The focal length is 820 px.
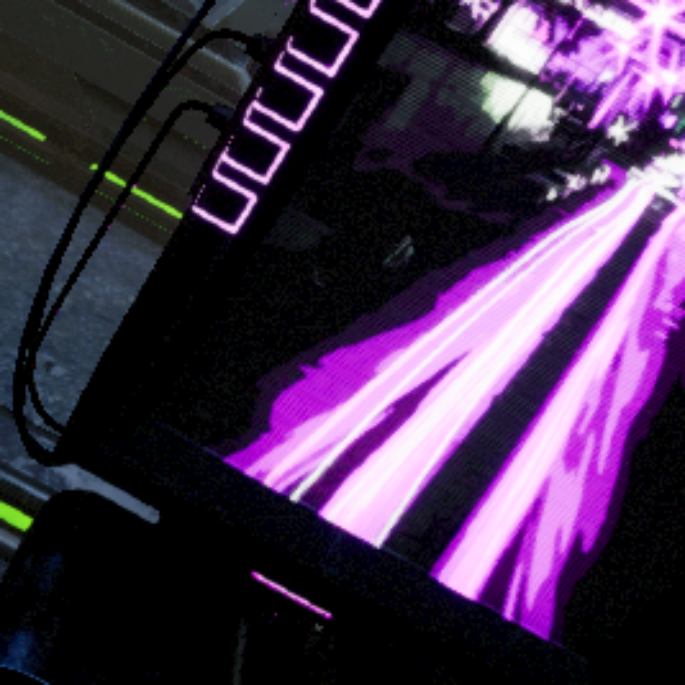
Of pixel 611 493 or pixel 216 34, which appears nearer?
pixel 216 34

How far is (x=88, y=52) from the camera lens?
1024 cm

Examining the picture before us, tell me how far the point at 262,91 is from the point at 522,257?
74 cm

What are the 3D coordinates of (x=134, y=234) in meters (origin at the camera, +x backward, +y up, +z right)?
(-11.74, 1.58, -3.07)

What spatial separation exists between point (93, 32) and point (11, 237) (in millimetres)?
2946

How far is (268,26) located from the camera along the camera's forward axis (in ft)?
33.0

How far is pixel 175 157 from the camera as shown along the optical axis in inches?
449

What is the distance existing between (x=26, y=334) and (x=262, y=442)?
0.73 meters

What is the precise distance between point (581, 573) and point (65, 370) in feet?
23.5

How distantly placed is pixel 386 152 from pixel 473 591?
1.31 meters

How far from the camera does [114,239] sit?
37.1 ft

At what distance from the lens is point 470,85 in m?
1.85

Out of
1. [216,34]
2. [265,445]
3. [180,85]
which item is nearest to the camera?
[216,34]

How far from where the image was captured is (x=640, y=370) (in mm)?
2217

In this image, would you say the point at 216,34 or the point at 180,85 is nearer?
the point at 216,34

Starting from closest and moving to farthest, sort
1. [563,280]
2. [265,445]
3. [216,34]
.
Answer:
[216,34] < [563,280] < [265,445]

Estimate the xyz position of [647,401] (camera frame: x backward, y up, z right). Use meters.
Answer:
(-2.26, -0.12, 0.74)

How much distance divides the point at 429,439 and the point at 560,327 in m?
0.46

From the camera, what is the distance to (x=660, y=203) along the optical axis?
199cm

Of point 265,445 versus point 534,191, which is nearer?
point 534,191

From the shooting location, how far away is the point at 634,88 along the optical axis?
6.08 feet

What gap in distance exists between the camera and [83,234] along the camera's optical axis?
35.8 feet

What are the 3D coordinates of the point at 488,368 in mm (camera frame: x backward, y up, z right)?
(-2219, -44, 355)
